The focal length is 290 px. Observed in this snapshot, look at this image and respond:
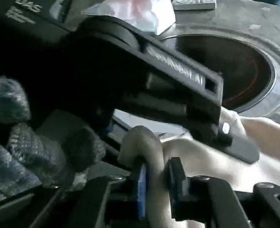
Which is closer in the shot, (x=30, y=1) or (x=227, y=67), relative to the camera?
(x=30, y=1)

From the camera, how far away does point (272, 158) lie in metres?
0.221

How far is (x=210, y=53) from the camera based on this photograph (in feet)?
1.433

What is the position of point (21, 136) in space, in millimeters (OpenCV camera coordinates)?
(-53, 11, 125)

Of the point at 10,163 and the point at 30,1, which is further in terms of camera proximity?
the point at 30,1

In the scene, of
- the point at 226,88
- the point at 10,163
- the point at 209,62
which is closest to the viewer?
the point at 10,163

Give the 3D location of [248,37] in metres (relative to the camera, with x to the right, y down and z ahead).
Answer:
(0.184, -0.130, 0.464)

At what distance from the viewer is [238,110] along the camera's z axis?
315mm

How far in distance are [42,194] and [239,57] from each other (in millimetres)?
387

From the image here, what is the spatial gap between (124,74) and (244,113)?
0.682 feet

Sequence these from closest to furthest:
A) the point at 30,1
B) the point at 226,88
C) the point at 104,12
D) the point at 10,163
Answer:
the point at 10,163
the point at 30,1
the point at 226,88
the point at 104,12

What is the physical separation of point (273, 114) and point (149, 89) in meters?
0.204

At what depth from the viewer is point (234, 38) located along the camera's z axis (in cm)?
46.4

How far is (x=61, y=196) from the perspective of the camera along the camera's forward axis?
0.274ft

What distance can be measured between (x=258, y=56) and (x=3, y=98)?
0.380m

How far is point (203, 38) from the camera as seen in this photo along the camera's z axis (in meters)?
0.483

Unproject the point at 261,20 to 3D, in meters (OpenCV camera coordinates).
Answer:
(0.238, -0.179, 0.518)

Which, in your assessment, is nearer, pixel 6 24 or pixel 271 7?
pixel 6 24

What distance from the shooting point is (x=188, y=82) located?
5.51 inches

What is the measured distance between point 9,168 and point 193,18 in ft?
1.706

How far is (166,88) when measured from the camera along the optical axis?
14.6 centimetres

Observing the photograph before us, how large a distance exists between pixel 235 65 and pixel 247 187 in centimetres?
23.5

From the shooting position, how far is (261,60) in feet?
1.291
